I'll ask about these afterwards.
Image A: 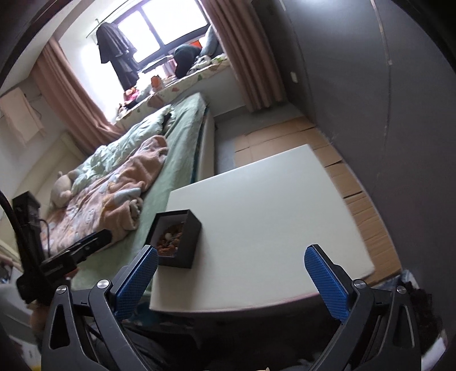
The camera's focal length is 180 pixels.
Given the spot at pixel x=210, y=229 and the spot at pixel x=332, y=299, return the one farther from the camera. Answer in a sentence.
The spot at pixel x=210, y=229 sits farther back.

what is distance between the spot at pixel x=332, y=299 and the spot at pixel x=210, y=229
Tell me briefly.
About 13.4 inches.

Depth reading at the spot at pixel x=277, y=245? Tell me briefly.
About 12.0 inches from the camera.

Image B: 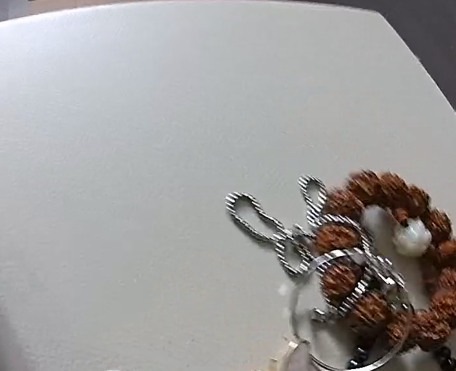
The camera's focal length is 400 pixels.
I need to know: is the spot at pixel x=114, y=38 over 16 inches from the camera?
no

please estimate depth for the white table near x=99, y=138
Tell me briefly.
7.2 inches or so.

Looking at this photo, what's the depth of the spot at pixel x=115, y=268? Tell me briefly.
About 5.9 inches from the camera.

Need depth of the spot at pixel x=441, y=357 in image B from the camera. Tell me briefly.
Looks like 6.3 inches.

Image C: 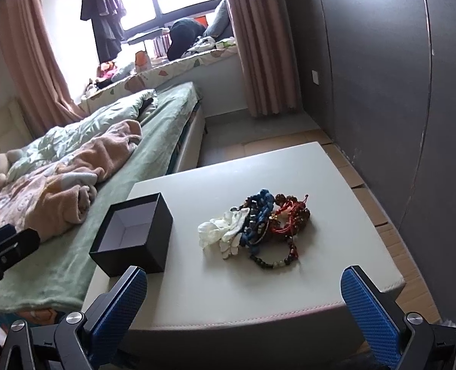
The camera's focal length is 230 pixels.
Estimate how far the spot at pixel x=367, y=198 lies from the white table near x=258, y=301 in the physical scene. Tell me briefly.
About 34.5 inches, straight-line.

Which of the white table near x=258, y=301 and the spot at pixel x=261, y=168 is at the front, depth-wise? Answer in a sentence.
The white table near x=258, y=301 is nearer the lens.

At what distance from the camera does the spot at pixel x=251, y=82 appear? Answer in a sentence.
That's 65.2 inches.

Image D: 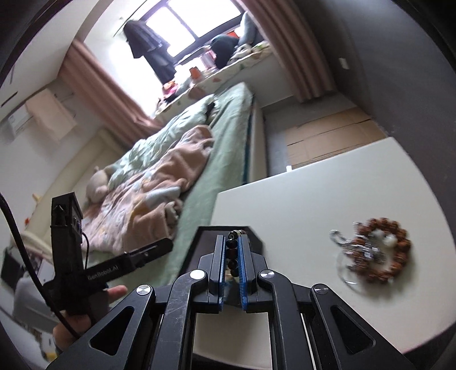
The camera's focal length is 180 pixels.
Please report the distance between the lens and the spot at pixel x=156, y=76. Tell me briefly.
Close to 69.0 inches.

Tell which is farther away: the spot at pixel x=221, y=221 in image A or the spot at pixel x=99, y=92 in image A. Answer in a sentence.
That would be the spot at pixel x=99, y=92 in image A.

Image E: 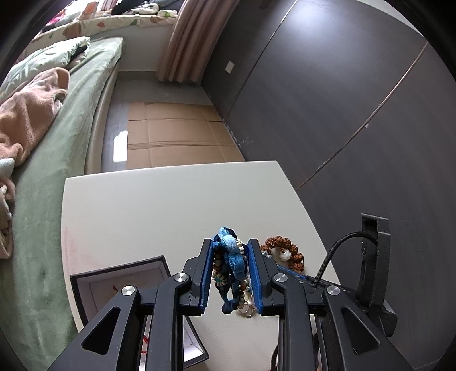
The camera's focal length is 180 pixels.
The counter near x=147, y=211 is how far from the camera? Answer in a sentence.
It's 9.1 inches away.

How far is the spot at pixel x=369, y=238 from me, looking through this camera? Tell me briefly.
4.5 inches or so.

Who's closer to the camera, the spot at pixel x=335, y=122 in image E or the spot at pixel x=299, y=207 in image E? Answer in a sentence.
The spot at pixel x=299, y=207 in image E is closest.

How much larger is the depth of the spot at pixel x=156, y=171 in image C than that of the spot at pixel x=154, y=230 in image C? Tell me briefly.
By about 15.6 inches.

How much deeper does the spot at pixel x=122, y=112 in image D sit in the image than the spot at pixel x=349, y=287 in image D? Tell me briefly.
Something like 59.2 inches.

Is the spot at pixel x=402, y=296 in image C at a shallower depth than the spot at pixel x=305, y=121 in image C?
yes

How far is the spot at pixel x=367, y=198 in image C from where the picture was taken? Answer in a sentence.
I'd estimate 35.3 inches.

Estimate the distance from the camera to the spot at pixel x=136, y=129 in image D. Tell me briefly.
73.3 inches.

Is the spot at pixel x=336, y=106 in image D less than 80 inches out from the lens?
yes

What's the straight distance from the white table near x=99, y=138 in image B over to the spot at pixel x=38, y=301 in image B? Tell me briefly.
Looks like 3.2 inches.

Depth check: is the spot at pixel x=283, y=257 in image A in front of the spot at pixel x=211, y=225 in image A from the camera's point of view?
yes

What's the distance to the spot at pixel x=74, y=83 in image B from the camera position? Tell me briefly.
About 7.7 inches.

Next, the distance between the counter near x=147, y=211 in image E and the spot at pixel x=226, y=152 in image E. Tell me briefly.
34.9 inches

